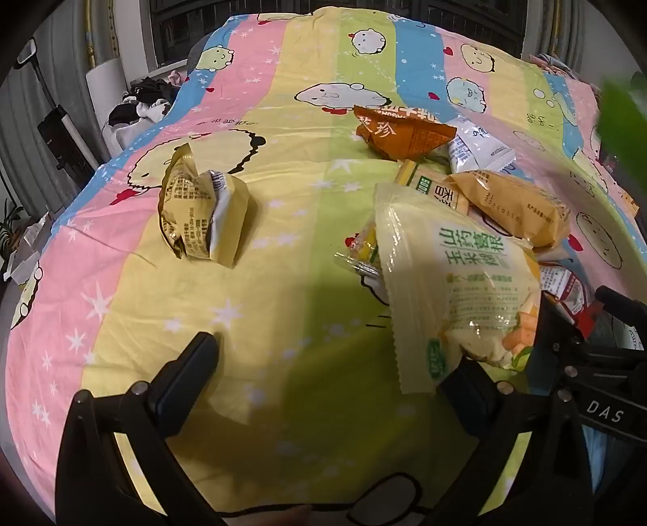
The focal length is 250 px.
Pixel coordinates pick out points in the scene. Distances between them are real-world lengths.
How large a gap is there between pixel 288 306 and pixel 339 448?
68 mm

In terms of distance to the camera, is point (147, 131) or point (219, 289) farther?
point (147, 131)

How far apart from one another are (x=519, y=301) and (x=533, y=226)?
71mm

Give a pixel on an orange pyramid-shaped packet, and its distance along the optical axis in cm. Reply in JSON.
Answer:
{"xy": [400, 134], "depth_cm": 16.9}

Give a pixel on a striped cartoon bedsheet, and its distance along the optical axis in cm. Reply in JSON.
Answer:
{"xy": [283, 211], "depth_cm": 16.0}

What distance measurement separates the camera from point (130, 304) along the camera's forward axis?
0.359 ft

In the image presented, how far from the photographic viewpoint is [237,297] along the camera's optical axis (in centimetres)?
11.9

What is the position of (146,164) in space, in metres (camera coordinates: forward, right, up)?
(0.202, -0.192, 0.108)

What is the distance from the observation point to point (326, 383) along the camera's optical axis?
3.58 inches

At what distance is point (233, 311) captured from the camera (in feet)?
0.373

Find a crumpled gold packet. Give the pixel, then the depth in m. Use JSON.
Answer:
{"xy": [198, 211], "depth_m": 0.107}

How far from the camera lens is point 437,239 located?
8.3 centimetres

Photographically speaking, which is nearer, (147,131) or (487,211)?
(487,211)

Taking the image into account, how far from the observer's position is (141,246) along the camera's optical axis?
13.2cm

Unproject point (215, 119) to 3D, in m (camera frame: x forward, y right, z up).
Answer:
(0.279, -0.152, 0.202)

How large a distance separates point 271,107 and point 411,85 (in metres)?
0.304

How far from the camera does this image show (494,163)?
0.161 metres

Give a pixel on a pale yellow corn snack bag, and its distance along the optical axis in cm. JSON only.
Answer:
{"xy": [457, 291], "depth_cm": 7.6}

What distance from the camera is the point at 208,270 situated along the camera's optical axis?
0.129 meters

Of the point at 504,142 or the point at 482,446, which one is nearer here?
the point at 482,446

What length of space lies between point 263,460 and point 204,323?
70 mm

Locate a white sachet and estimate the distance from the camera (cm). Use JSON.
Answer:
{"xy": [477, 150], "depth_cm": 16.1}
